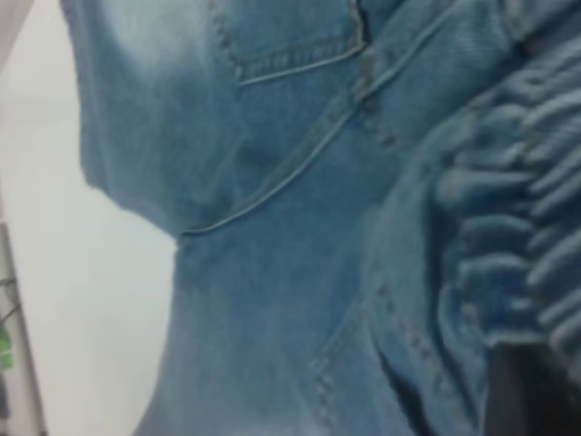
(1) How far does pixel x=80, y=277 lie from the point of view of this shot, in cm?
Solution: 66.8 centimetres
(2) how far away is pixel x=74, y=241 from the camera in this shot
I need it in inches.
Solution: 26.2 inches
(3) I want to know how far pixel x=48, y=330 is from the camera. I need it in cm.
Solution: 81.1 centimetres
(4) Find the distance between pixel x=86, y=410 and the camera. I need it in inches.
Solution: 28.2 inches
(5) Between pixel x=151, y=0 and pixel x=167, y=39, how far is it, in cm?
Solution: 2.6 centimetres
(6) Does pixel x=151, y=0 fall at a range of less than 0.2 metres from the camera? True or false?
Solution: false
